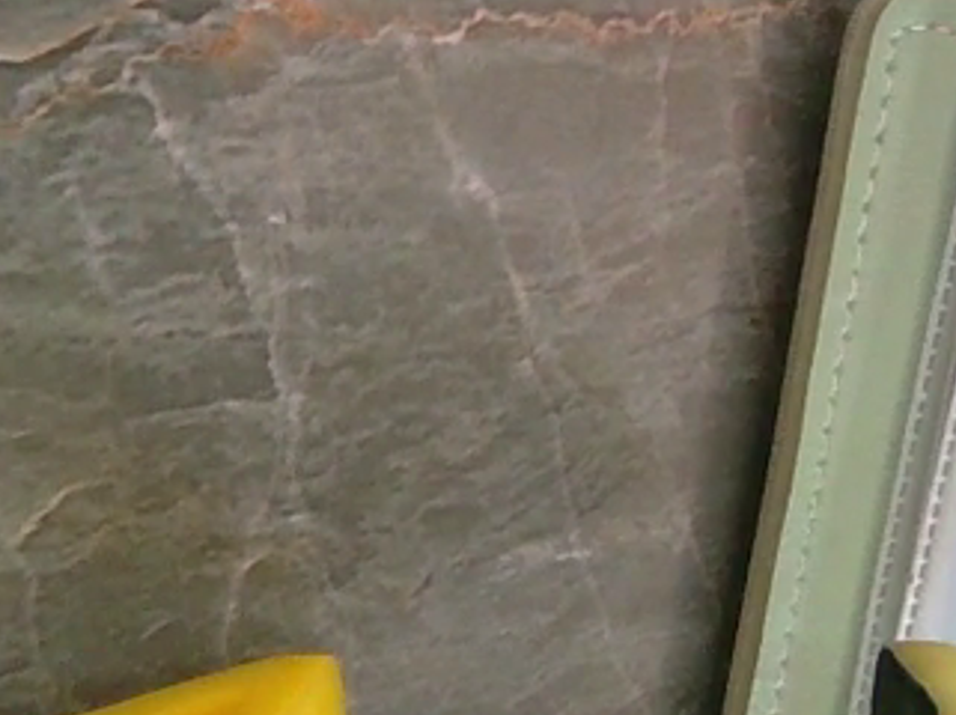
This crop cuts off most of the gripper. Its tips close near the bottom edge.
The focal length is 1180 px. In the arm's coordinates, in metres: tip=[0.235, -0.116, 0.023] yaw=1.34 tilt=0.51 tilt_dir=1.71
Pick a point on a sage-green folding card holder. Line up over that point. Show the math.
Sage-green folding card holder: pixel (942, 64)
Spot straight below the gripper: (537, 622)
Error right in the picture ~ 0.036 m
Error up in the picture ~ 0.048 m
Picture right, in the arm's axes = (cos(yaw), sin(yaw)) = (cos(1.34), sin(1.34)) = (0.229, 0.973)
Picture up, in the arm's axes = (-sin(yaw), cos(yaw)) = (-0.973, 0.229)
Move = error right * picture right + error up * picture up = 0.036 * (0.229, 0.973) + 0.048 * (-0.973, 0.229) = (-0.038, 0.046) m
New position = tip + move = (0.235, -0.116) + (-0.038, 0.046) = (0.197, -0.070) m
Distance to move = sqrt((-0.038)**2 + 0.046**2) = 0.060 m
Lined up before moving (within 0.02 m)? 0.060 >= 0.02, so no
